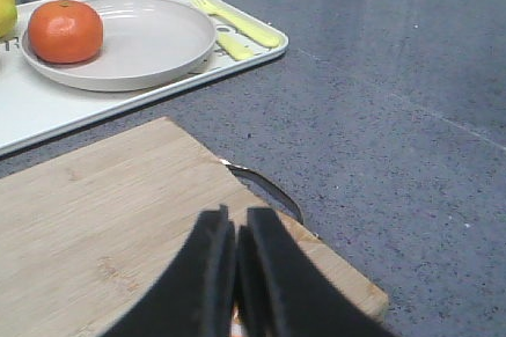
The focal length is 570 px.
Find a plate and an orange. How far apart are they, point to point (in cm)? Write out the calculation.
Plate: pixel (156, 39), depth ≈ 63.4 cm
Orange: pixel (66, 28), depth ≈ 54.1 cm
Offset across the image ≈ 7.3 cm
Depth offset = 63.4 − 54.1 = 9.3 cm
Distance = √(offset across the image² + depth offset²) = √(7.3² + 9.3²) = 11.8 cm
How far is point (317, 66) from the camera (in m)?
0.60
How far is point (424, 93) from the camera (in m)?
0.56
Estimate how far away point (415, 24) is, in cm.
69.4
